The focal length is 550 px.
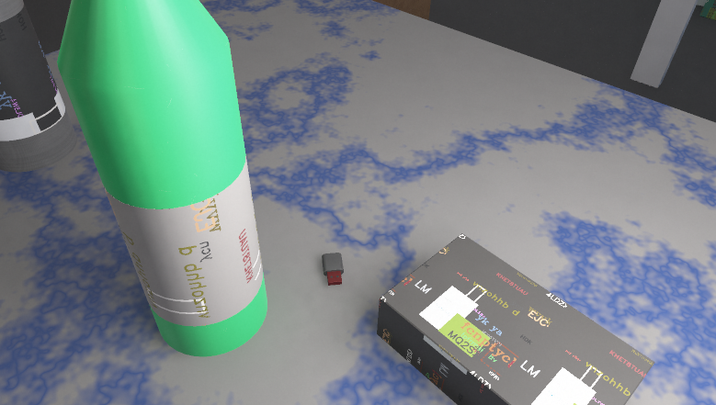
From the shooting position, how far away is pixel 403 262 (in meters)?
0.497

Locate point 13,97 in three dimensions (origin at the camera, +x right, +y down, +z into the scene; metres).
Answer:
(-0.330, -0.100, 0.529)

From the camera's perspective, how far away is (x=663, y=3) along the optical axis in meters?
2.106

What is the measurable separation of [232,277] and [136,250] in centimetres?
6.4

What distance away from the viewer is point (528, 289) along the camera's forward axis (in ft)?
1.359

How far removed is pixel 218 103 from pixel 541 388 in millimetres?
268

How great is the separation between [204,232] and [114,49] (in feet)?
0.401

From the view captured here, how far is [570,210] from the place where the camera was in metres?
0.552

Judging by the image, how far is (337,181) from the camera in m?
0.579

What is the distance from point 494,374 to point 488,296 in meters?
0.065

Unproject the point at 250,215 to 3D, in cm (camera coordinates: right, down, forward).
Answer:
(-7.3, 0.9, 37.4)

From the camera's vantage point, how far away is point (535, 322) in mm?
392

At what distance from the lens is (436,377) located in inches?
15.75

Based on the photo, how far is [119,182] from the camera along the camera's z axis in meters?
0.309

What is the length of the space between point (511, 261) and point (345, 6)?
0.585 m

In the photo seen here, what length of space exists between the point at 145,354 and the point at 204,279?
0.107 metres

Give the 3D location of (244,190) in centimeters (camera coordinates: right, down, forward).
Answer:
(-7.3, -0.8, 35.4)

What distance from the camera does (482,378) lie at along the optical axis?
1.176 ft
